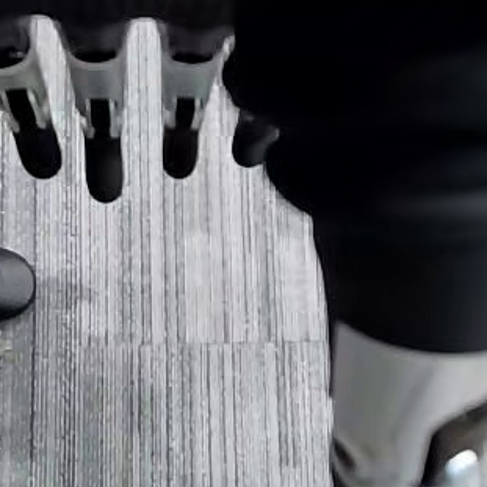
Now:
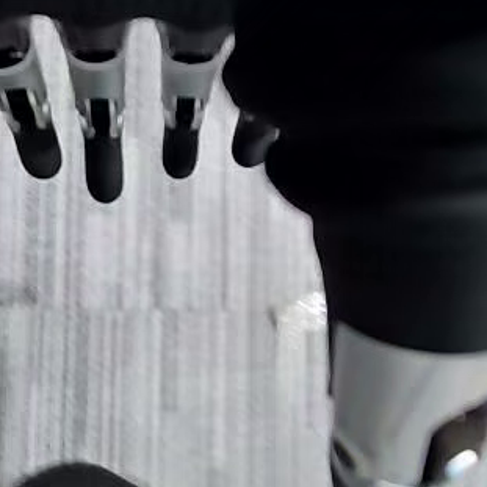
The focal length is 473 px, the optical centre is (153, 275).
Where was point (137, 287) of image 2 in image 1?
[245, 315]
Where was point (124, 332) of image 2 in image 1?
[234, 370]
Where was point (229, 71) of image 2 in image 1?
on the gripper
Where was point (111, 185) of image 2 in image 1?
on the gripper
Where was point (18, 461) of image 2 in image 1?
out of view
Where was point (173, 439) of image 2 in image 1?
out of view
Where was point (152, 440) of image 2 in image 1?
out of view
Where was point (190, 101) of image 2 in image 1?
on the gripper
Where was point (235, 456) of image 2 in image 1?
out of view
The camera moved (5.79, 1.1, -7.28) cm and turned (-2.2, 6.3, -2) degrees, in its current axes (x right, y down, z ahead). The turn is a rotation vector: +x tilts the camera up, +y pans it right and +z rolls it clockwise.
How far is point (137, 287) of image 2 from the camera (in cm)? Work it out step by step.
Same point in image 1: (245, 315)
Lens distortion: small
Corrected for the turn = (245, 315) rotated by (2.2, -6.3, 2) degrees = (191, 299)
Parallax in x = 191 - 137 = 54 px
Pixels from centre = 191 - 153 = 38 px
Depth = (focal length * move right - pixels from centre * move ahead) / parallax = (473 * 5.79 - 38 * (-7.28)) / 54 = (2738.67 - (-276.64)) / 54 = 3015.31 / 54 = 55.8 cm
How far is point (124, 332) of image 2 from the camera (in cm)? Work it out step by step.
Same point in image 1: (234, 370)
Lens distortion: small
Corrected for the turn = (234, 370) rotated by (2.2, -6.3, 2) degrees = (178, 352)
Parallax in x = 178 - 124 = 54 px
Pixels from centre = 178 - 153 = 25 px
Depth = (focal length * move right - pixels from centre * move ahead) / parallax = (473 * 5.79 - 25 * (-7.28)) / 54 = (2738.67 - (-182)) / 54 = 2920.67 / 54 = 54.1 cm
